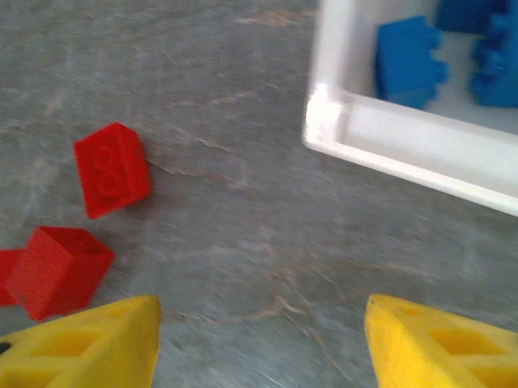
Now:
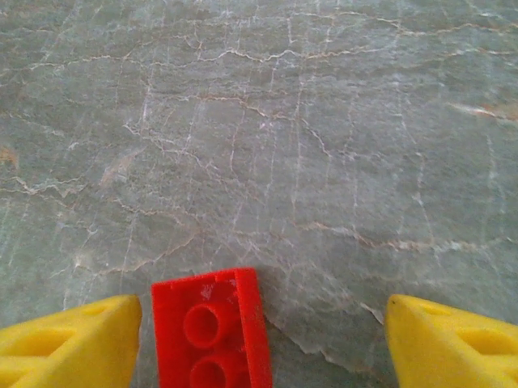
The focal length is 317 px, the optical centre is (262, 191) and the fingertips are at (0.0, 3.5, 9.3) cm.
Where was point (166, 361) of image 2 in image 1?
[85, 181]
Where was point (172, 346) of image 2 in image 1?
[87, 172]
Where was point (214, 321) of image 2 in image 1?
[108, 153]
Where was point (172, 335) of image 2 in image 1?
[87, 166]
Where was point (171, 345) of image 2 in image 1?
[87, 172]
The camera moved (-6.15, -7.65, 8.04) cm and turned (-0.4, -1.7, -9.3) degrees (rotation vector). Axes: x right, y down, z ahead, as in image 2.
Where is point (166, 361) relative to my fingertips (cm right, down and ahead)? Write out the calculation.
Same point in image 1: (85, 181)
Lens distortion: small
Corrected for the turn = (85, 181) rotated by (0.4, 1.7, 9.3) degrees = (101, 152)
Shift in y = 152 - 361 = -209 px
Pixels from centre = 152 - 191 = -39 px
Depth = (focal length * move down - pixels from centre * move ahead) / shift = (317 * (-7.65) - (-39) * 8.04) / (-209) = (-2425.05 - (-313.56)) / (-209) = -2111.49 / (-209) = 10.1 cm
Right of the camera = (x - centre x) * depth / focal length = (166 - 262) * 10.1 / 317 = -3.1 cm
Down from the camera = (y - centre y) * depth / focal length = (361 - 191) * 10.1 / 317 = 5.4 cm
Offset = (right, down, depth) - fingertips = (-3.1, 5.4, 10.1) - (0.0, 3.5, 9.3) = (-3.1, 1.9, 0.8) cm
Would the fingertips close on that exact spot? no
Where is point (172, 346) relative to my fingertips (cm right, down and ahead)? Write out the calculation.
Same point in image 1: (87, 172)
Lens distortion: small
Corrected for the turn = (87, 172) rotated by (0.4, 1.7, 9.3) degrees = (104, 143)
Shift in y = 143 - 346 = -203 px
Pixels from centre = 143 - 191 = -48 px
Depth = (focal length * move down - pixels from centre * move ahead) / shift = (317 * (-7.65) - (-48) * 8.04) / (-203) = (-2425.05 - (-385.92)) / (-203) = -2039.13 / (-203) = 10.0 cm
Right of the camera = (x - centre x) * depth / focal length = (172 - 262) * 10.0 / 317 = -2.8 cm
Down from the camera = (y - centre y) * depth / focal length = (346 - 191) * 10.0 / 317 = 4.9 cm
Offset = (right, down, depth) - fingertips = (-2.8, 4.9, 10.0) - (0.0, 3.5, 9.3) = (-2.8, 1.4, 0.7) cm
Would the fingertips close on that exact spot? maybe
